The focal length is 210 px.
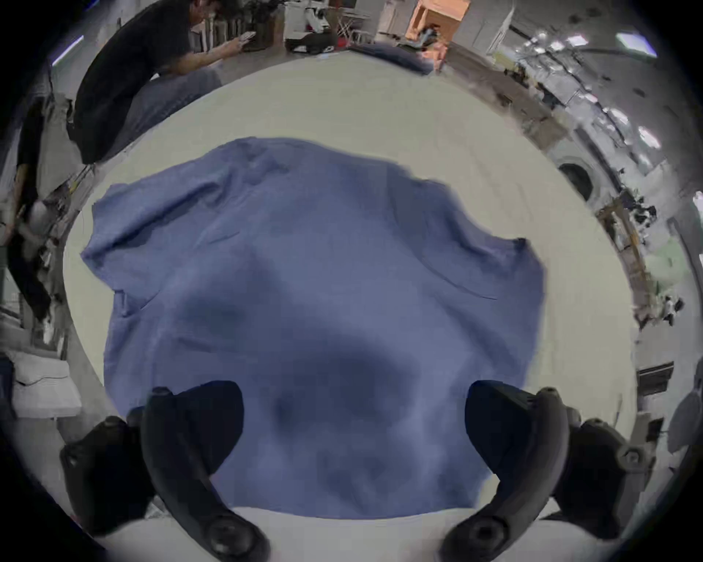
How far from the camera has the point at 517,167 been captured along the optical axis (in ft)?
1.04

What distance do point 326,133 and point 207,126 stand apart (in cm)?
16.5

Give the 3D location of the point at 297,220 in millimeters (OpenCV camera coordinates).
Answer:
(-41, -46, 148)

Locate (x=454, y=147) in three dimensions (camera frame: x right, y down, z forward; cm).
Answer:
(16.4, -21.4, 26.2)

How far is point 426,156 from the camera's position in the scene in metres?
0.23

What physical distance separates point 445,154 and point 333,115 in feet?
0.55

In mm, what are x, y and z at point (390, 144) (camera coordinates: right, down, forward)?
(49, -175, 226)

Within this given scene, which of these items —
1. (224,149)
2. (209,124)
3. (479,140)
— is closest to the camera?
(224,149)

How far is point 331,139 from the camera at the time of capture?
0.21 m

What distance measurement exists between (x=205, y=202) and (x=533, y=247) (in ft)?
1.33

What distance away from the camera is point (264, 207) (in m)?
0.14

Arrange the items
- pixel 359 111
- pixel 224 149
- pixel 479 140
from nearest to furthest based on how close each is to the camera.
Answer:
pixel 224 149
pixel 359 111
pixel 479 140

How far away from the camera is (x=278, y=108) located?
0.692 feet

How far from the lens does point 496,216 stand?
0.757 feet

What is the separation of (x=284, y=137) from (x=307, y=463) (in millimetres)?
303

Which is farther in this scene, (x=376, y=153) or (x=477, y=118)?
(x=477, y=118)

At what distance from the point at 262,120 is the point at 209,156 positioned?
0.11 meters

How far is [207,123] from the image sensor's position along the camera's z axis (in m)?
0.18

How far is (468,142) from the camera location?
28.5 cm

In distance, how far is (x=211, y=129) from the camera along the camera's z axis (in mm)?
180

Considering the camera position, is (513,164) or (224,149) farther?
(513,164)

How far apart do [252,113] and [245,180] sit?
16.4 cm

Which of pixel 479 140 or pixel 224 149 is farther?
pixel 479 140
